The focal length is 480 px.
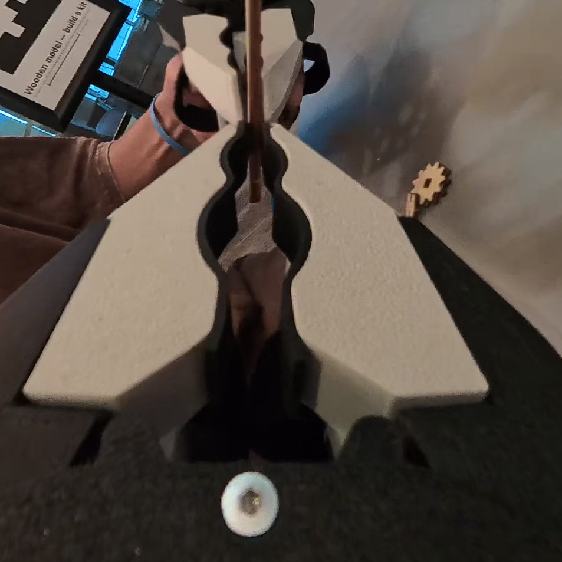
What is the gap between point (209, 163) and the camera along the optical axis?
10.7cm

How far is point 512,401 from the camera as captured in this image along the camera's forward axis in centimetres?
7.0

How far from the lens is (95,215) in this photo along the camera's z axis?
471 millimetres

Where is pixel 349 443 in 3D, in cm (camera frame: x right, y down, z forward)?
(0.8, 1.8, 6.5)

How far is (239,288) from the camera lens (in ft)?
1.34

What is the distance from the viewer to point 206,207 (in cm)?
9.5

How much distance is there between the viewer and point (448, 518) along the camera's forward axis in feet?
0.18

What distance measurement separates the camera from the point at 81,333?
7.4 cm

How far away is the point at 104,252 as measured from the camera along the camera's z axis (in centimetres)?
8.6

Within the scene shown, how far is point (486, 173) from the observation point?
181 mm
